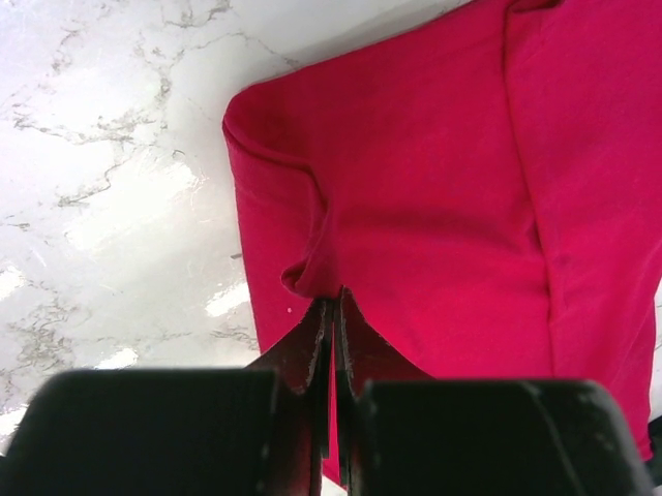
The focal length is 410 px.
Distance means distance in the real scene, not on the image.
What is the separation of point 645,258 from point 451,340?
0.467 ft

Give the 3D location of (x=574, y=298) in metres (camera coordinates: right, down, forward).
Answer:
(0.167, 0.034, 0.283)

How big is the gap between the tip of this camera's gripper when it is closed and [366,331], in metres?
0.05

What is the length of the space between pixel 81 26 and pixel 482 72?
15.0cm

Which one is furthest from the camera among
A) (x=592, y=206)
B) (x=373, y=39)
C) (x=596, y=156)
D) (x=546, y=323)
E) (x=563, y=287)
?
(x=546, y=323)

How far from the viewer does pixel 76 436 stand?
1.21 inches

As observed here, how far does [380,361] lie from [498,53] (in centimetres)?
14.6

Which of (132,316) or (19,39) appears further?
(132,316)

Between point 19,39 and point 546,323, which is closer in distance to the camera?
point 19,39

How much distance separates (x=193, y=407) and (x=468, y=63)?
0.572 feet

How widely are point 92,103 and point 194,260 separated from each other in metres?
0.08

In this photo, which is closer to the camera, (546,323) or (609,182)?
(609,182)

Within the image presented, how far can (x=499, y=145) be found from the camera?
0.20 m

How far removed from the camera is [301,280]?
5.62 inches

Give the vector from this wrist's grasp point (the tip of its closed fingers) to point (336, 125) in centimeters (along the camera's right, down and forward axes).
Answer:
(0.2, -7.0, 1.7)

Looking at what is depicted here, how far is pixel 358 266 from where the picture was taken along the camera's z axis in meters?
0.21

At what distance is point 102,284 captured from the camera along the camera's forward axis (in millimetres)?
182

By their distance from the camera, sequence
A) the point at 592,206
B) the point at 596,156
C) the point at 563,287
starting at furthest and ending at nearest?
1. the point at 563,287
2. the point at 592,206
3. the point at 596,156

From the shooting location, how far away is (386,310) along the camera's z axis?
0.24 meters

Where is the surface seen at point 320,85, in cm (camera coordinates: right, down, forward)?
(-0.6, -6.3, 15.5)

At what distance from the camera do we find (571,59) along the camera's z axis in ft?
0.59

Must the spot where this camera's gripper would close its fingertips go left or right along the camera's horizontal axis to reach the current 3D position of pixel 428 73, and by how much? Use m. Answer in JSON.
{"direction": "right", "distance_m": 0.039}

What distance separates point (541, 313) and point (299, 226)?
20.0cm

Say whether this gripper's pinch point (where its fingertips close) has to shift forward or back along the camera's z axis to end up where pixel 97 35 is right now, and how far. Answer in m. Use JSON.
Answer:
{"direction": "back", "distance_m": 0.020}

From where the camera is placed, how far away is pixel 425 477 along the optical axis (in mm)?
29

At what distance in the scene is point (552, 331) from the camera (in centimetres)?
29.9

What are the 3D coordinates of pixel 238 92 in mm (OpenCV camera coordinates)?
(-37, -59, 151)
